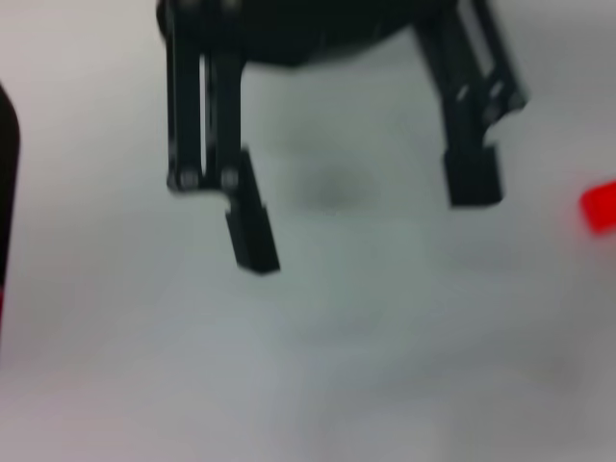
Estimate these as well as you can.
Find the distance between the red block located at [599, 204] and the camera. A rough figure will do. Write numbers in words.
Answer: Two hundred twenty-six millimetres
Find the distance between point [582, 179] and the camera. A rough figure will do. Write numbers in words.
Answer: Two hundred forty-one millimetres
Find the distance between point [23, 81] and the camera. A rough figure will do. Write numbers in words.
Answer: Two hundred sixty-three millimetres
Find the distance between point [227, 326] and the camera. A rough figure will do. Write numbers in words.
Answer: Two hundred thirty-one millimetres
